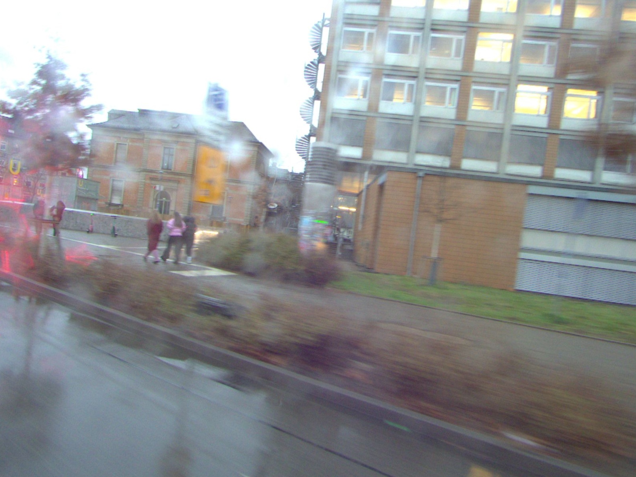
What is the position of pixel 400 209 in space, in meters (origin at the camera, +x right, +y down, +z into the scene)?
(3.94, -1.31, 18.74)

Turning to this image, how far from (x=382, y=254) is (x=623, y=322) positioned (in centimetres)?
1029

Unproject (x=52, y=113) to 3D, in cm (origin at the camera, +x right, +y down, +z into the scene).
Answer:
(-615, -278, 913)

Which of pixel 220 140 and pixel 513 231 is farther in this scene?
pixel 513 231

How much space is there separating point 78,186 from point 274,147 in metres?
36.9

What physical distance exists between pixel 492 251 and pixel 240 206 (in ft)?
48.8

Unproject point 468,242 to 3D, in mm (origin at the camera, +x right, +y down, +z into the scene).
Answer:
(6990, 177, 18244)

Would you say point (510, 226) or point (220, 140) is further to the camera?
point (510, 226)

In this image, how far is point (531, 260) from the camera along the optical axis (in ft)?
58.7

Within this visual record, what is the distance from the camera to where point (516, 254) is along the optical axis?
1791 centimetres

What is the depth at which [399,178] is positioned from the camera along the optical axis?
18.8 m

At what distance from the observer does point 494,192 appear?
1813 centimetres

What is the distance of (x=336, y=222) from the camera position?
107 ft

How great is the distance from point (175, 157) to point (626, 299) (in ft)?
64.7

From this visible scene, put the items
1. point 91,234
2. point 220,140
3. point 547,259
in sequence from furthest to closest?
point 91,234
point 547,259
point 220,140

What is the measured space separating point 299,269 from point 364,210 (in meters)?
14.2

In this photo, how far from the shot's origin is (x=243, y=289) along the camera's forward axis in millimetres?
6802

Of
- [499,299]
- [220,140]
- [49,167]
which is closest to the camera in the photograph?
[220,140]

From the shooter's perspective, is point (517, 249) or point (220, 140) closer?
point (220, 140)

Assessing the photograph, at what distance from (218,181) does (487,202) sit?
15009 millimetres

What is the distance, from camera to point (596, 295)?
17530mm

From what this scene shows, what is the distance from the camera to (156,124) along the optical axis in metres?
6.06

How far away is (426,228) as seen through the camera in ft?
60.9
